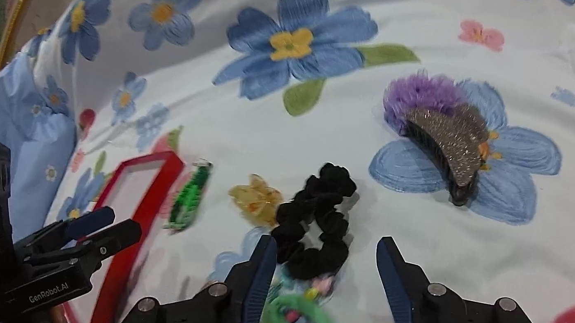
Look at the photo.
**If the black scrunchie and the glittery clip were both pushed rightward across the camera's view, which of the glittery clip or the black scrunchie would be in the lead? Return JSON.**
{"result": "the glittery clip"}

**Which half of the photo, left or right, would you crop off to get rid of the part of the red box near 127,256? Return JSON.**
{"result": "left"}

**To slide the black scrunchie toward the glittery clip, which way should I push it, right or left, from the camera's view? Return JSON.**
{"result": "right"}

